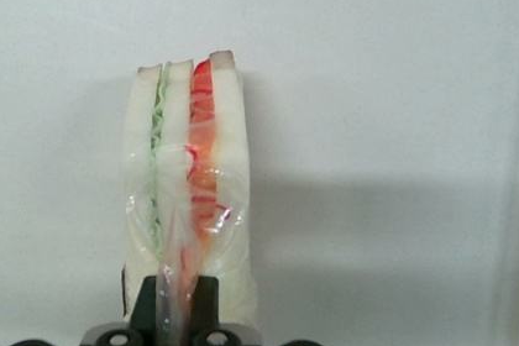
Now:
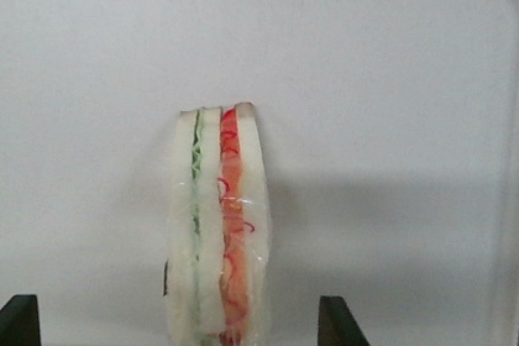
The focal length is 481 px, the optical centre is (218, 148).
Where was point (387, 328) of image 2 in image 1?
[377, 335]
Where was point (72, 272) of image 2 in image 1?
[14, 264]
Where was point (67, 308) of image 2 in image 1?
[8, 306]
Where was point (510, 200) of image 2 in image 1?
out of view
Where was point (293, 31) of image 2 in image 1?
out of view
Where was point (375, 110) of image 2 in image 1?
[368, 83]
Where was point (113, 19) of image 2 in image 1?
out of view
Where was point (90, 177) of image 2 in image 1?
[38, 153]
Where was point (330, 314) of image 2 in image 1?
on the gripper
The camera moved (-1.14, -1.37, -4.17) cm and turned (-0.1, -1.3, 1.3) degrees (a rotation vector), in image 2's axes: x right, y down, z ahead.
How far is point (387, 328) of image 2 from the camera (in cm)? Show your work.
Match in image 1: (377, 335)
Lens distortion: small
With the camera's turn undone = (377, 335) rotated by (0.1, 1.3, -1.3) degrees = (393, 332)
Parallax in x = 393 - 387 = 6 px, too small to triangulate
Depth by eye ≈ 31.3 cm
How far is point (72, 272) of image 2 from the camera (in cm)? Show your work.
Match in image 1: (14, 264)
Lens distortion: small
With the camera's turn undone = (14, 264) rotated by (0.1, 1.3, -1.3) degrees = (29, 266)
Parallax in x = 29 - 72 = -43 px
Pixels from centre = 29 - 218 = -189 px
Depth = (focal length · move right - pixels from centre · move ahead) / parallax = (481 · (-1.14) - (-189) · (-4.17)) / (-43) = (-548.34 - 788.13) / (-43) = -1336.47 / (-43) = 31.1 cm
